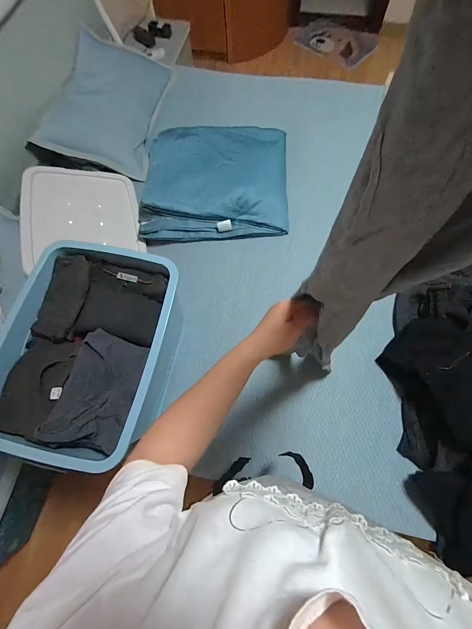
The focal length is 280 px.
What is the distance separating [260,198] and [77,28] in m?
1.10

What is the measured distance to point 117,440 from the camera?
23.80 inches

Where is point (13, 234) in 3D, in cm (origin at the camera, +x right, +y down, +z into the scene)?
(-71.8, -25.9, 91.1)

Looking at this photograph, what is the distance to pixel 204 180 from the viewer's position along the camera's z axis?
1.05 meters

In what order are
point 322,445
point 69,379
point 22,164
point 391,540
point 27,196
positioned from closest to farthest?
point 391,540
point 69,379
point 322,445
point 27,196
point 22,164

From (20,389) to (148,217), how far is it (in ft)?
2.28

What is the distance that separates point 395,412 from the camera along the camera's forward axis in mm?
866

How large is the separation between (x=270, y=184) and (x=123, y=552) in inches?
41.43

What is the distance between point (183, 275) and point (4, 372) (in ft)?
1.93

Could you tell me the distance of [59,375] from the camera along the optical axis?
669 mm

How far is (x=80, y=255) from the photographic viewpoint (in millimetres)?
786

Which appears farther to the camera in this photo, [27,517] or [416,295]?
[27,517]

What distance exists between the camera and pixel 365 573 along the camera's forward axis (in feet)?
0.74

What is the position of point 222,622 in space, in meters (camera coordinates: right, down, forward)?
(-0.008, 0.193, 0.177)

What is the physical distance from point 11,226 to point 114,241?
12.32 inches

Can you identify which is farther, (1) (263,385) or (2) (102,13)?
(2) (102,13)

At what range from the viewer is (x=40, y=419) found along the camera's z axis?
0.63 meters

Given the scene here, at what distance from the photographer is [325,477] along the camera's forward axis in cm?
82.3

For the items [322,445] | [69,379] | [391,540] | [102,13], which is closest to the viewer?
[391,540]

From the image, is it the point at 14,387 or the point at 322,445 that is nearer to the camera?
the point at 14,387

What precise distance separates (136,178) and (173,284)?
702mm

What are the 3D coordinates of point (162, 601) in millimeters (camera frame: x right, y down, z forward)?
(-47, 185, 182)

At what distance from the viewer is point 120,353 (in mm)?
702
